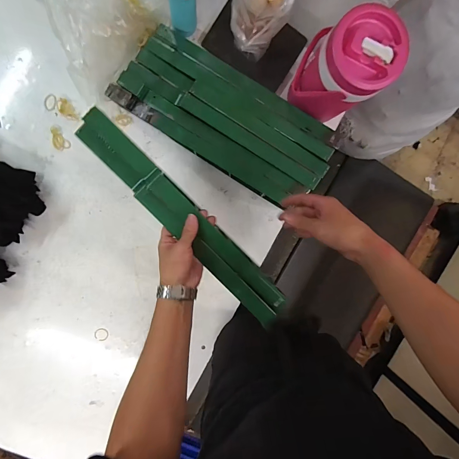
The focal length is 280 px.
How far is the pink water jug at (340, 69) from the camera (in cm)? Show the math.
Edge pixels: (289, 103), (403, 23)
True size ~ 28.6 cm
Apparent size = sqrt((403 - 289)**2 + (103 - 23)**2) = 139 px
Depth = focal length * true size / apparent size = 280 * 28.6 / 139 = 57.6 cm
